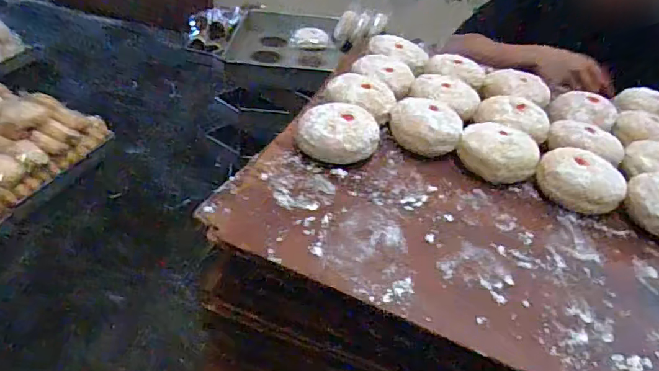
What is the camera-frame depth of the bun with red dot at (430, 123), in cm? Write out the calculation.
Opposite edges: (389, 127), (463, 127)
Real span parallel to the image plane: about 8.8 cm
Span in the image = 463 - 389 = 74 px
Focal length: about 490 px
Distance from the camera = focal length * real span / span in the image = 490 * 8.8 / 74 = 58.3 cm
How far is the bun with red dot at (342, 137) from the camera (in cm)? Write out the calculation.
Opposite edges: (294, 136), (380, 135)
Real span parallel to the image plane: about 9.6 cm
Span in the image = sqrt((380 - 294)^2 + (136 - 135)^2) = 86 px
Distance from the camera = focal length * real span / span in the image = 490 * 9.6 / 86 = 54.7 cm
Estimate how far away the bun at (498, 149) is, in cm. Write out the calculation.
Opposite edges: (456, 152), (540, 152)
Real span parallel to the image plane: about 9.7 cm
Span in the image = 540 - 456 = 84 px
Distance from the camera = focal length * real span / span in the image = 490 * 9.7 / 84 = 56.6 cm
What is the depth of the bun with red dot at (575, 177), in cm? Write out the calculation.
Opposite edges: (535, 180), (626, 180)
Real span parallel to the image plane: about 9.9 cm
Span in the image = 626 - 535 = 91 px
Distance from the camera = focal length * real span / span in the image = 490 * 9.9 / 91 = 53.3 cm
